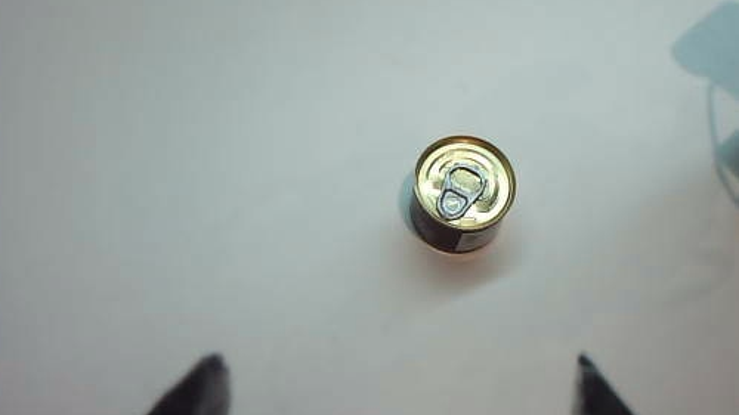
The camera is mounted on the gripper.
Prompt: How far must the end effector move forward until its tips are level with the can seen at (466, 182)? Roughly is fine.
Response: 21 cm

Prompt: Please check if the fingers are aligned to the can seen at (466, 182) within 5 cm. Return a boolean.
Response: False

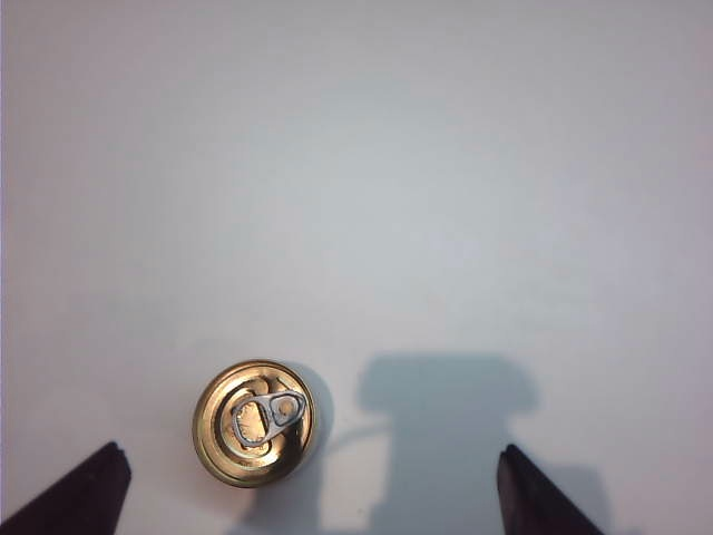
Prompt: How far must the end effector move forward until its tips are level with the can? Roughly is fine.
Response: 9 cm

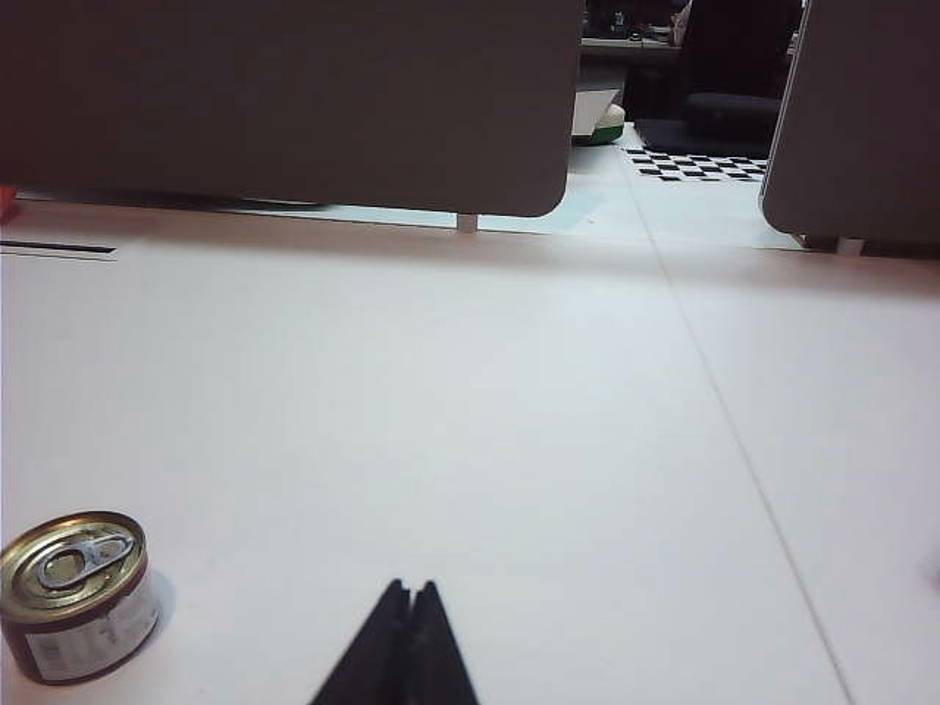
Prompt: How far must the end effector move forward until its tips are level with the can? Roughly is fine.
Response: 9 cm

